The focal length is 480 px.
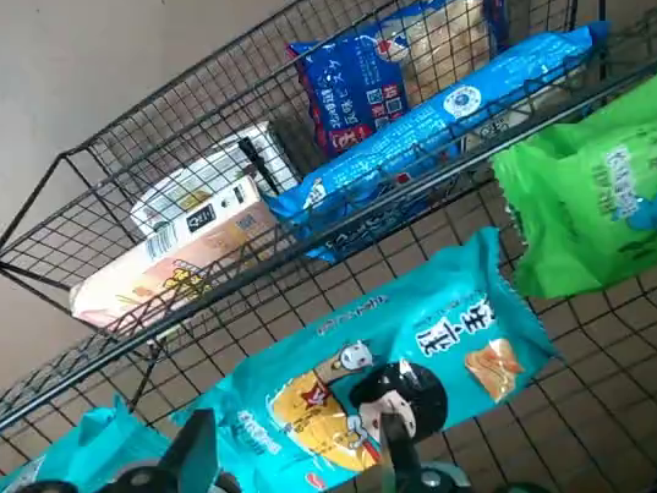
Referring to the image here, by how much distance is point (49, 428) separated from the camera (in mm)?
604

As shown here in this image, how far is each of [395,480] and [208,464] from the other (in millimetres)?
59

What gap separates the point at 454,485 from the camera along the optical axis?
0.324 ft

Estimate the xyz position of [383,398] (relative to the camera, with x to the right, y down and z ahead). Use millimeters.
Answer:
(17, 46, 142)

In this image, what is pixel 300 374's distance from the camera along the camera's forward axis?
14.2 centimetres

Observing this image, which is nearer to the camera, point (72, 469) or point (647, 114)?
point (647, 114)

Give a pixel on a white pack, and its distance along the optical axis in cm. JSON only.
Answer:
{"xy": [195, 217], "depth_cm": 31.9}

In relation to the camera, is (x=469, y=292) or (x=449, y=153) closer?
(x=469, y=292)

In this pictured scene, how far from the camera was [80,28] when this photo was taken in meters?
0.448

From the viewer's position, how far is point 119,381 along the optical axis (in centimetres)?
58.2

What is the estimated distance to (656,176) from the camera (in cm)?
11.9

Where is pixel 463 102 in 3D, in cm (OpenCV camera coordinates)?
(8.2, -8.8, 29.3)

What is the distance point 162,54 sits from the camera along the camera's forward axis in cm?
46.0

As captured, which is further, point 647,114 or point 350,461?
point 350,461

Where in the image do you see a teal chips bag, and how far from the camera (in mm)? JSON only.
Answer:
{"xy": [384, 360], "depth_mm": 140}

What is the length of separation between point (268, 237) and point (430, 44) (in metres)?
0.230

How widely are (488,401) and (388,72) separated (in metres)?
0.336

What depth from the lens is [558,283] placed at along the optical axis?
14.6cm

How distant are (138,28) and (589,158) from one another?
1.482ft

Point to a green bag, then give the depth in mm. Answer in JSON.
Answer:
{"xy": [617, 200], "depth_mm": 122}
